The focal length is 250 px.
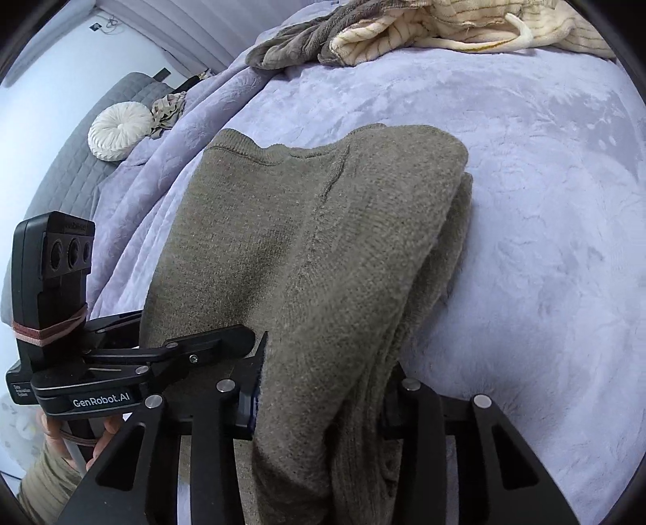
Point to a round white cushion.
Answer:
(113,135)

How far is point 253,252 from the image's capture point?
0.143m

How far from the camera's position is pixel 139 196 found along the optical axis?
15.81 inches

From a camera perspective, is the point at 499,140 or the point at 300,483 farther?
the point at 499,140

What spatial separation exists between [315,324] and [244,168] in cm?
13.7

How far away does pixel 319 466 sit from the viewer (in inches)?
2.73

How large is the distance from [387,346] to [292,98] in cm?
36.5

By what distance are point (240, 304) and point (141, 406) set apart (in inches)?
3.33

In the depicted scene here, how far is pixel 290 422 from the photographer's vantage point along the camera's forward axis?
0.067m

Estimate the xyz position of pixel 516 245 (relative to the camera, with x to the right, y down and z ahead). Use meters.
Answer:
(0.113, -0.017, 0.106)

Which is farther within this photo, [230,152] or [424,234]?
[230,152]

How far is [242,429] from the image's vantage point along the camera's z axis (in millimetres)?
65

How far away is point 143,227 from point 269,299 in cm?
44.7

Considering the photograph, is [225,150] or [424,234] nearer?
[424,234]

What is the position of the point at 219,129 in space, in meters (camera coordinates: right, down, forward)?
(-0.200, -0.303, 0.422)

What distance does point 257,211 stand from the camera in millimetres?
154

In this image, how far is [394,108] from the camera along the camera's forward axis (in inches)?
6.85

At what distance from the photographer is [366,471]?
0.073m
